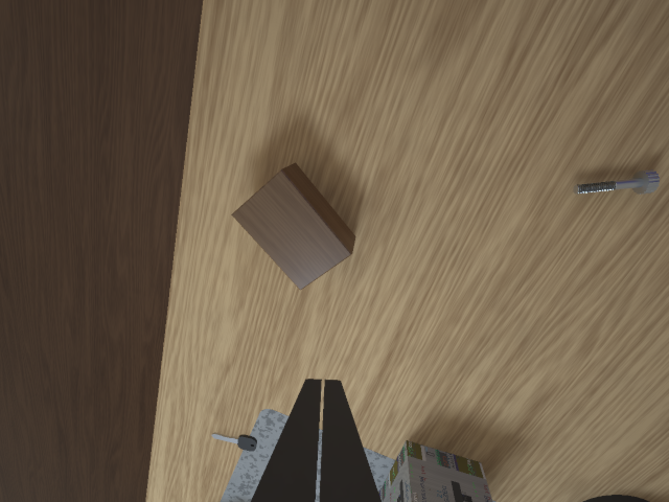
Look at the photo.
Of the key at 240,441 and the spot at pixel 452,296, the one sitting further away is the key at 240,441.
The Euclidean distance from the block at 296,226 to the key at 240,441 measures 27.5 cm.
Between the spot at pixel 561,26 and the spot at pixel 22,109, the one that comes first in depth is the spot at pixel 561,26.
The bolt at 636,183 lies at roughly 19.3 cm from the camera.
The spot at pixel 320,335 sits deeper in the scene than the block at 296,226, by 7.5 cm.
